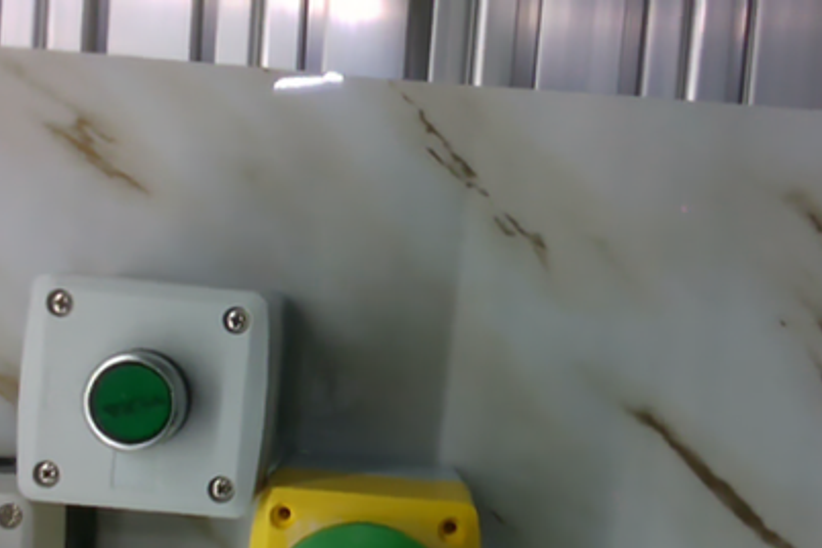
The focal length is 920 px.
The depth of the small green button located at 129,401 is 0.27 m.
